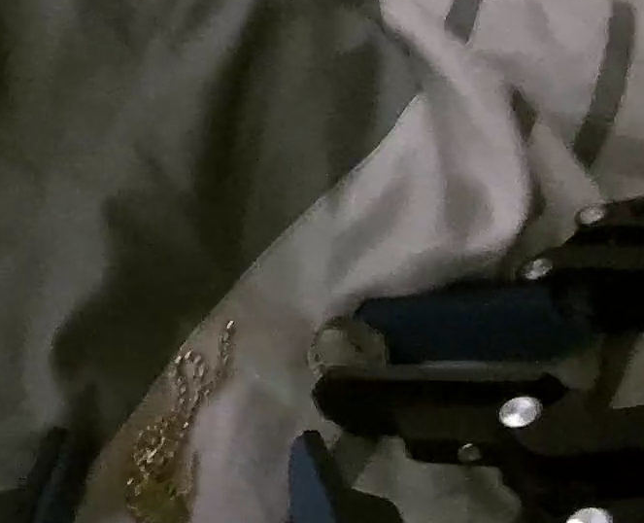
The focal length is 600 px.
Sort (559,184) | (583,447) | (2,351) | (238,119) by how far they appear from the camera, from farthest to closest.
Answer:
(559,184), (238,119), (2,351), (583,447)

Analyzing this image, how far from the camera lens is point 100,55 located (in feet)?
0.417

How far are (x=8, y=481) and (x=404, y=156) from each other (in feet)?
0.369

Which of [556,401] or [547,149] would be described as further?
[547,149]

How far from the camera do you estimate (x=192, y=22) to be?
0.132 m

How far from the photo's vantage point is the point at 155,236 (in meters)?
0.126

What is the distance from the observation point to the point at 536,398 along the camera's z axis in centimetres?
10.7

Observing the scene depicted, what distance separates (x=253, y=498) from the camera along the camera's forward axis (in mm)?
124

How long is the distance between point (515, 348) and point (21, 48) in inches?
5.38

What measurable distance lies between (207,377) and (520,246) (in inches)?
3.17

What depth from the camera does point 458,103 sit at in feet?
0.478

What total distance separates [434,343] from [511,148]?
5.1cm

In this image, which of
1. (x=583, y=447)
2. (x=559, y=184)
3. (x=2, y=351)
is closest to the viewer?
(x=583, y=447)

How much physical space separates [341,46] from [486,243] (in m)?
0.060

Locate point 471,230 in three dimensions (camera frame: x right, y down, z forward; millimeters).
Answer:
(33, -7, 131)

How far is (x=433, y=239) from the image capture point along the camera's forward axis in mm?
132

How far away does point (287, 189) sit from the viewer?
0.465 feet

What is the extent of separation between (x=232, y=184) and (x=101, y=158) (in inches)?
1.20

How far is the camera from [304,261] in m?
0.145

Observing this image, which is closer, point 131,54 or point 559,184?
point 131,54

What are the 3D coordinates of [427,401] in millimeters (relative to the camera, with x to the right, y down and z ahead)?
(22, 28, 118)

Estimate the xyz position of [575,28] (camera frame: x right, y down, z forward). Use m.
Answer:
(0.089, -0.078, 0.179)

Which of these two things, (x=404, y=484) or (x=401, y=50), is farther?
(x=401, y=50)
